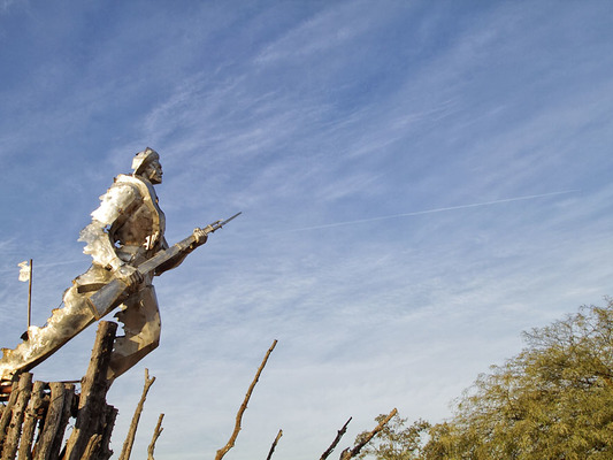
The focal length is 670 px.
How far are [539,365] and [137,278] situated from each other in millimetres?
14875

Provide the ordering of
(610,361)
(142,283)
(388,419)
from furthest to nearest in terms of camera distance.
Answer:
(610,361) → (142,283) → (388,419)

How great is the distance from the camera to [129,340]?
715cm

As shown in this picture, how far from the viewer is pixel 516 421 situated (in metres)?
17.4

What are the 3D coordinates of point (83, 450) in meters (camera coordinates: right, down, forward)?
(-2.03, 2.00, 6.02)

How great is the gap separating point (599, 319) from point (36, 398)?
17733 mm

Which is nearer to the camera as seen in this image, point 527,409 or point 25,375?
point 25,375

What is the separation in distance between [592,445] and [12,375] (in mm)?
13324

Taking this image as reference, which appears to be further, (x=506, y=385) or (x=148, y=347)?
(x=506, y=385)

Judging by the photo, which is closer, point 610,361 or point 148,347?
point 148,347

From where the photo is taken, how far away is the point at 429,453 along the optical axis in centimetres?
1859

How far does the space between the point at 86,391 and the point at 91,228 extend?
74.2 inches

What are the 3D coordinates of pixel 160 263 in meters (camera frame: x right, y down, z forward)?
(-1.66, 0.39, 7.54)

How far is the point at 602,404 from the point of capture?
15744 mm

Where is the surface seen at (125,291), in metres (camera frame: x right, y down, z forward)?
(-1.89, 0.65, 6.96)

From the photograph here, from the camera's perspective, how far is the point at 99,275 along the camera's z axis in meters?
7.12

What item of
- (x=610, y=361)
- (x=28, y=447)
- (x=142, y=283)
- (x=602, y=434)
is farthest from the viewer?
(x=610, y=361)

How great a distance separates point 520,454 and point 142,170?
507 inches

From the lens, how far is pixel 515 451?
1676cm

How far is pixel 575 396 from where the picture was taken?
663 inches

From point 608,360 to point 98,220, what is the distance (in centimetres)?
1597

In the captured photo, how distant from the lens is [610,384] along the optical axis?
17545mm

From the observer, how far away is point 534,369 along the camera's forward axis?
18636 mm
